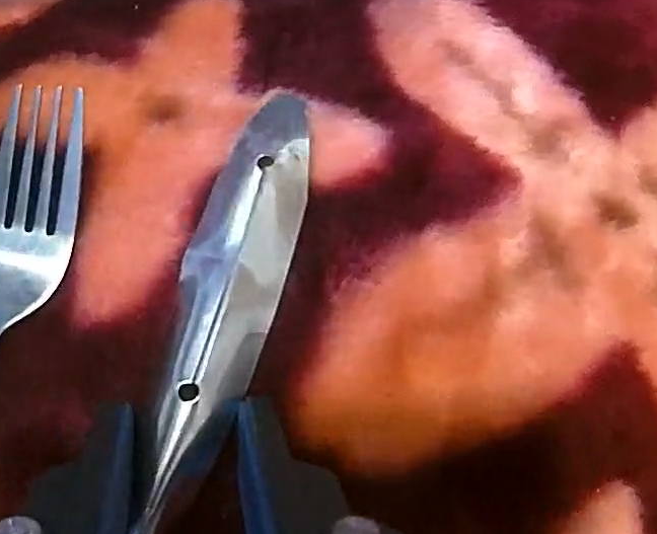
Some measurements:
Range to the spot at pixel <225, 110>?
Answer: 15.0 cm
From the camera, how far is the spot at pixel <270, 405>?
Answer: 11.7 cm
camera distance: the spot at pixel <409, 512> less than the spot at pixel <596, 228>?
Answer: Yes
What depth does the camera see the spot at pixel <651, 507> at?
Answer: 11.6 cm
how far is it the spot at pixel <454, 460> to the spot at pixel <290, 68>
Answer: 10.4 cm
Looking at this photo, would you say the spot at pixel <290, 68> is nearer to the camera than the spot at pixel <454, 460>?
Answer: No
